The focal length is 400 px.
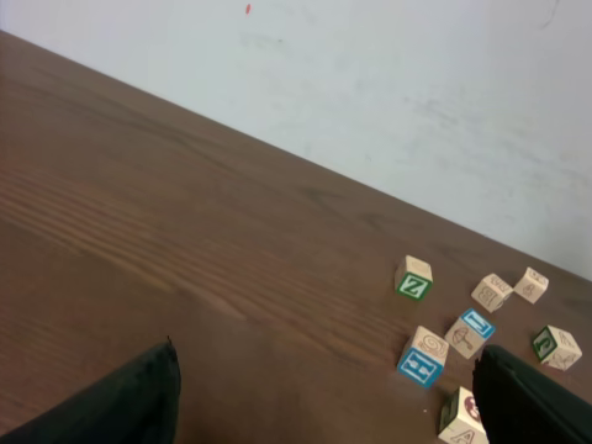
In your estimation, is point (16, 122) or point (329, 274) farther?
point (16, 122)

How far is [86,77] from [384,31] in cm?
42.1

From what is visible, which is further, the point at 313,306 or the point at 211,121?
the point at 211,121

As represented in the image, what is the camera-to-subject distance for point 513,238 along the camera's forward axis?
604mm

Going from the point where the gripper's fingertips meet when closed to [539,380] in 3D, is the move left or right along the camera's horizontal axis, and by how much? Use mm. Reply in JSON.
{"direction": "right", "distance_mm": 38}

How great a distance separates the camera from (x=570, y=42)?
472 millimetres

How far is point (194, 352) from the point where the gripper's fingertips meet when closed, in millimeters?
212

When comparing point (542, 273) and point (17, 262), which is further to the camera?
point (542, 273)

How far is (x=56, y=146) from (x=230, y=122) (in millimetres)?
248

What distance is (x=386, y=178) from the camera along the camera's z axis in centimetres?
60.3

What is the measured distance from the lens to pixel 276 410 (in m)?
0.27

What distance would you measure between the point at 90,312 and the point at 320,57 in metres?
0.42

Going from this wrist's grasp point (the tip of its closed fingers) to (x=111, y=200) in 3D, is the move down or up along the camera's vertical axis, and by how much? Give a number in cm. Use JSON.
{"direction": "up", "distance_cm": 5.4}

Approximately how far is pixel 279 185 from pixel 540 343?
1.157 feet

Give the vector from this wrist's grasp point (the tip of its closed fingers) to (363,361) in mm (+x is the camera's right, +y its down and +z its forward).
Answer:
(49, 81, 230)

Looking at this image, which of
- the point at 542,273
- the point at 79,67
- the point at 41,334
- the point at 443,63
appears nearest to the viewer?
the point at 41,334

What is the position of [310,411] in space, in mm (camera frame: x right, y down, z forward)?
(10, 130, 274)

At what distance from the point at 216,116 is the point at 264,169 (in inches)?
5.41

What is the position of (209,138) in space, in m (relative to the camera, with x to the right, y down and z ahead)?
(-0.118, -0.115, 0.563)

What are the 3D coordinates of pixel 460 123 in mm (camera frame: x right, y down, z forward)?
(231, -137, 544)

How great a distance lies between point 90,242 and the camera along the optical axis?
338 mm

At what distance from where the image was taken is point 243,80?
1.913 feet

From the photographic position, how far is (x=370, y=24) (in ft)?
1.68

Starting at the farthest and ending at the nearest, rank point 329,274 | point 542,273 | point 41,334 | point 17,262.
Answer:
1. point 542,273
2. point 329,274
3. point 17,262
4. point 41,334

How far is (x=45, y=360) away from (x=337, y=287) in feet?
0.78

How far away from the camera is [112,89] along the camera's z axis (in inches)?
23.16

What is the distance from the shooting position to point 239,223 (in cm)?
42.7
